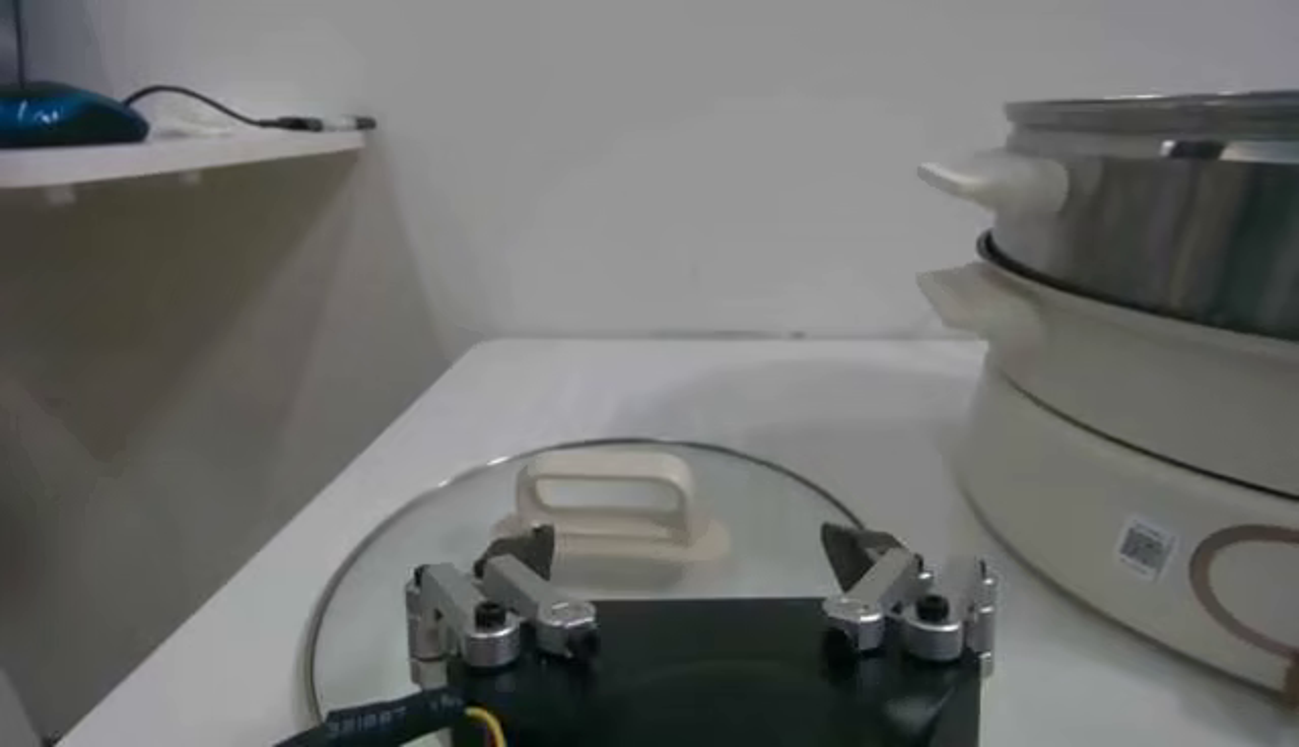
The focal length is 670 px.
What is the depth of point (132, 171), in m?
0.394
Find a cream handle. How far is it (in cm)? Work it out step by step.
Position in the image: (593, 465)
Opposite edges: (518, 485), (692, 500)
Size in the image = √((692 - 518)² + (500 - 485)²) = 175 px
Physical size ≈ 8.6 cm
Distance = focal length · physical size / size in the image = 670 · 8.6 / 175 = 32.9 cm
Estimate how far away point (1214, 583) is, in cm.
25.3
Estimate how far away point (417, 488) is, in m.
0.436
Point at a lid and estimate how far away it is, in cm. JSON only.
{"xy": [760, 506], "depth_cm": 39.3}
